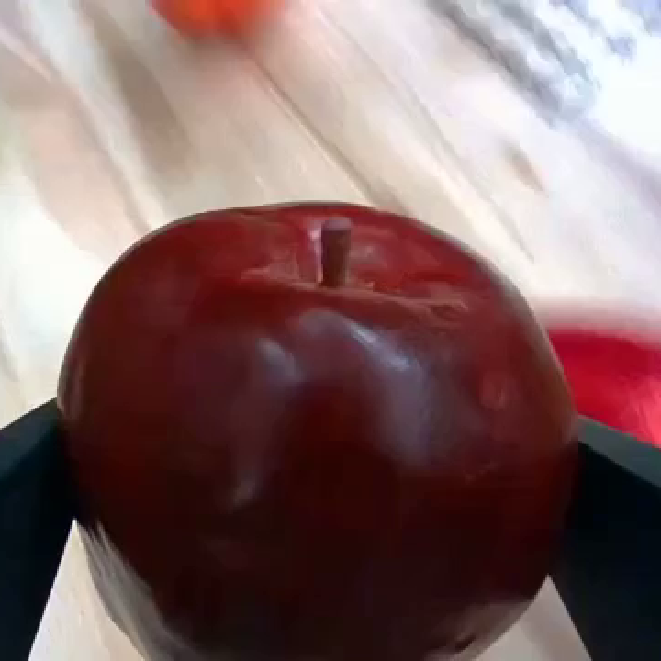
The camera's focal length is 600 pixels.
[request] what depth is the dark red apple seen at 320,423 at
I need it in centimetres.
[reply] That's 6.6 centimeters.
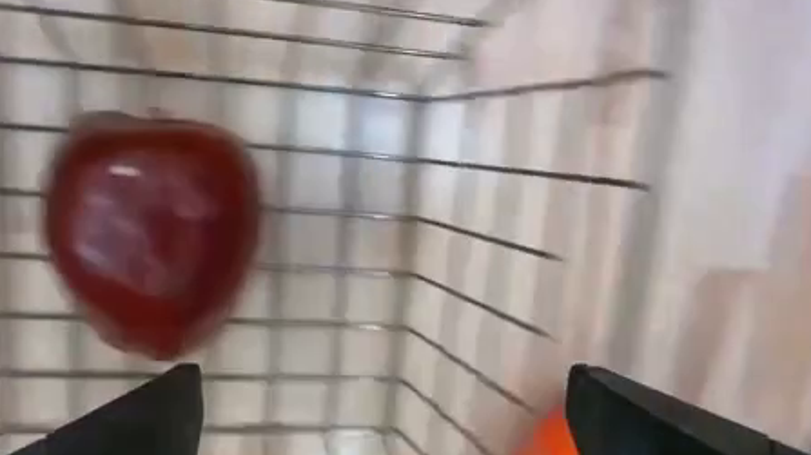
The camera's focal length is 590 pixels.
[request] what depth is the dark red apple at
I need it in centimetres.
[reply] That's 17.6 centimeters.
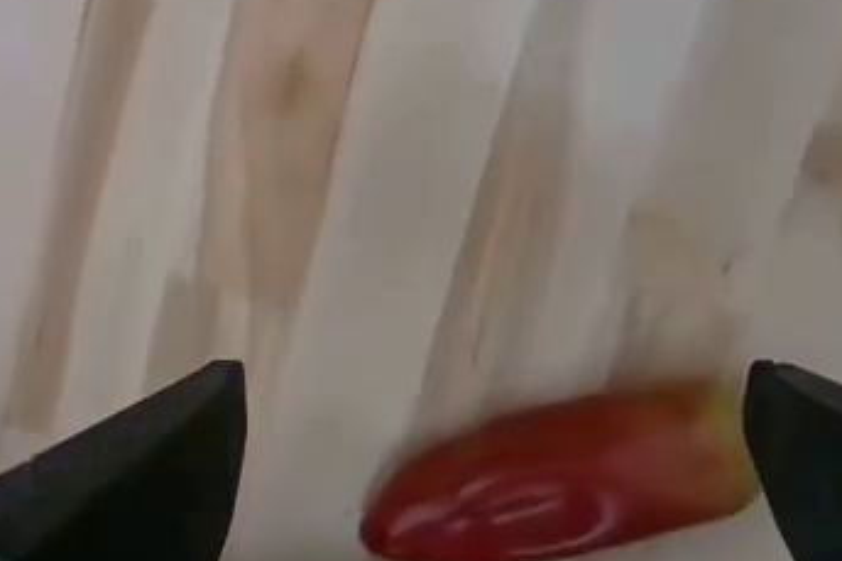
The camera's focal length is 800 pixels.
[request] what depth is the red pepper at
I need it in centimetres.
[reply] That's 22.5 centimeters.
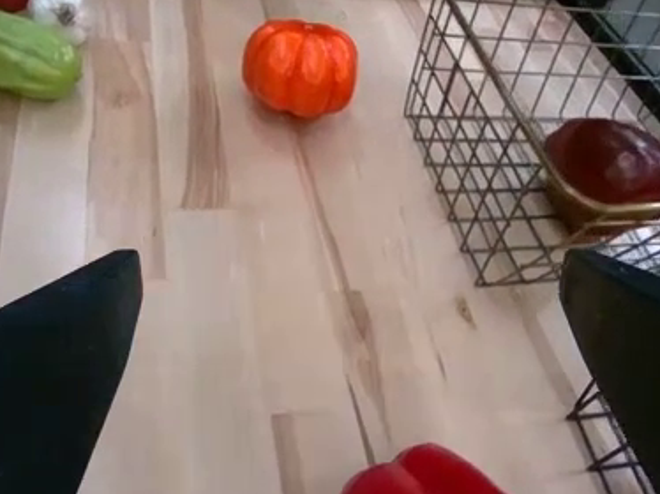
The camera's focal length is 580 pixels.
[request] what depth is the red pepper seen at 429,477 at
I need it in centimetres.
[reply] That's 22.7 centimeters.
